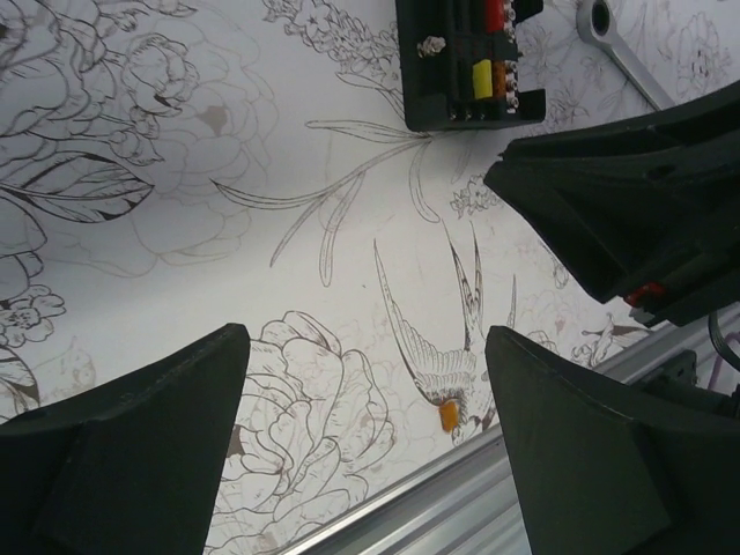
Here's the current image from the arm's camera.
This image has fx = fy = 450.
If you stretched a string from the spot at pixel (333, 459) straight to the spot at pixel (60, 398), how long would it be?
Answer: ~0.142 m.
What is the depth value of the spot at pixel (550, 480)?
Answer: ~0.095 m.
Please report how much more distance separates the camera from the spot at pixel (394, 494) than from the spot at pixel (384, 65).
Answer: ~0.043 m.
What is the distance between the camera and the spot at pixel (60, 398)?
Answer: ~0.179 m.
